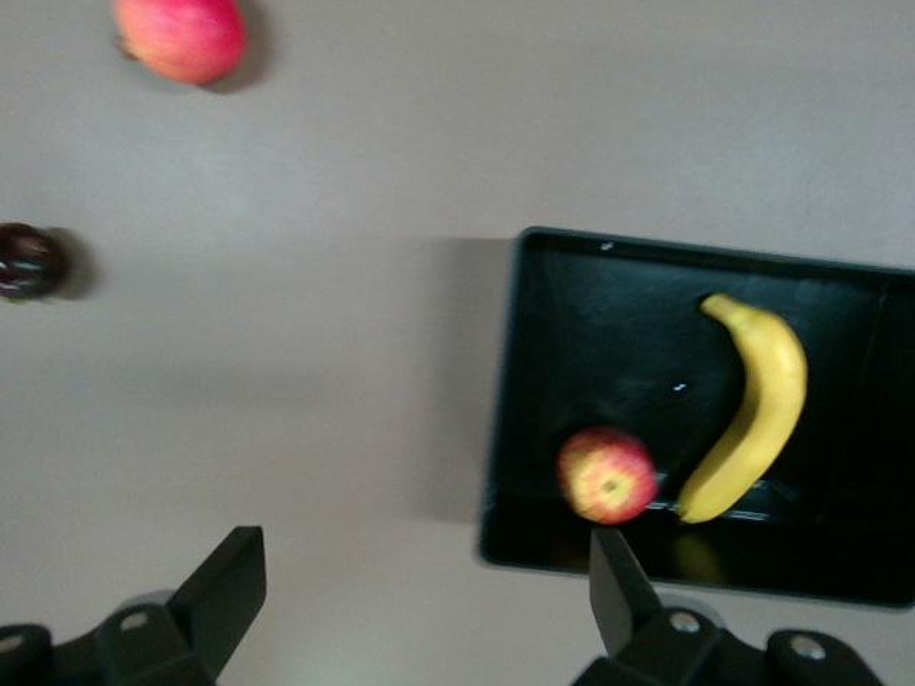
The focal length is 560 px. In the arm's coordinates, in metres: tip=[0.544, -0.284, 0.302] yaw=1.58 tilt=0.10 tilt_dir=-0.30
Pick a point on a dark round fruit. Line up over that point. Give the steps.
Dark round fruit: pixel (33, 260)
Where the gripper would land: (460, 356)
Gap right in the image ~ -0.323 m
Gap up in the image ~ 0.089 m
Image right, in the arm's axes = (cos(yaw), sin(yaw)) = (cos(1.58), sin(1.58)) = (-0.009, 1.000)
Image up, in the arm's axes = (-sin(yaw), cos(yaw)) = (-1.000, -0.009)
Move = gap right * image right + gap up * image up = -0.323 * (-0.009, 1.000) + 0.089 * (-1.000, -0.009) = (-0.086, -0.324) m
Goal = tip + move = (0.544, -0.284) + (-0.086, -0.324) = (0.458, -0.608) m
Distance to move = sqrt((-0.086)**2 + (-0.324)**2) = 0.335 m
Lined up before moving (within 0.02 m)? 0.335 >= 0.02, so no
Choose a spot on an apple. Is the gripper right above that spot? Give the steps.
Apple: pixel (605, 468)
Where the gripper would land: (460, 356)
Gap right in the image ~ 0.109 m
Gap up in the image ~ -0.074 m
Image right, in the arm's axes = (cos(yaw), sin(yaw)) = (cos(1.58), sin(1.58)) = (-0.009, 1.000)
Image up, in the arm's axes = (-sin(yaw), cos(yaw)) = (-1.000, -0.009)
Move = gap right * image right + gap up * image up = 0.109 * (-0.009, 1.000) + (-0.074) * (-1.000, -0.009) = (0.073, 0.110) m
Goal = tip + move = (0.544, -0.284) + (0.073, 0.110) = (0.617, -0.174) m
Distance to move = sqrt(0.073**2 + 0.110**2) = 0.132 m
Lined up (within 0.02 m)? 0.132 >= 0.02, so no
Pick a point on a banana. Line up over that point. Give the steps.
Banana: pixel (769, 349)
Where the gripper would land: (460, 356)
Gap right in the image ~ 0.239 m
Gap up in the image ~ 0.010 m
Image right, in the arm's axes = (cos(yaw), sin(yaw)) = (cos(1.58), sin(1.58)) = (-0.009, 1.000)
Image up, in the arm's axes = (-sin(yaw), cos(yaw)) = (-1.000, -0.009)
Move = gap right * image right + gap up * image up = 0.239 * (-0.009, 1.000) + 0.010 * (-1.000, -0.009) = (-0.012, 0.239) m
Goal = tip + move = (0.544, -0.284) + (-0.012, 0.239) = (0.532, -0.045) m
Distance to move = sqrt((-0.012)**2 + 0.239**2) = 0.239 m
Lined up before moving (within 0.02 m)? 0.239 >= 0.02, so no
